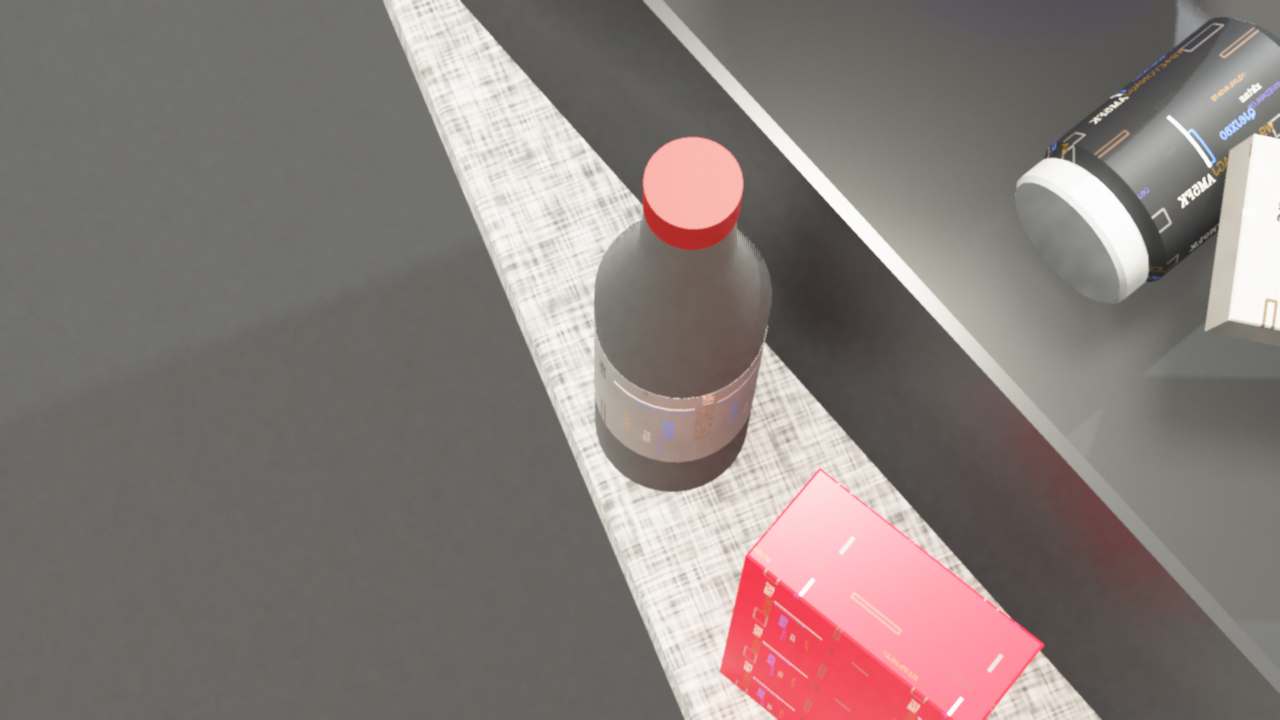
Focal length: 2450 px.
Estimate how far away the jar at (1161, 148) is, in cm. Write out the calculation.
Physical span ≈ 6.3 cm
Edges: (1117, 92), (1219, 221)
Span in pixels = √((1219 − 1117)² + (221 − 92)²) = 164 px
Distance = focal length × physical span ÷ span in pixels = 2450 × 6.3 ÷ 164 = 94.1 cm
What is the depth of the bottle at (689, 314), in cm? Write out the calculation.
Physical span ≈ 5.8 cm
Edges: (594, 314), (769, 314)
Span in pixels = 769 − 594 = 175 px
Distance = focal length × physical span ÷ span in pixels = 2450 × 5.8 ÷ 175 = 81.2 cm
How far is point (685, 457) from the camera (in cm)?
90.4
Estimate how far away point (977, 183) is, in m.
0.988
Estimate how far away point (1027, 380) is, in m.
0.961
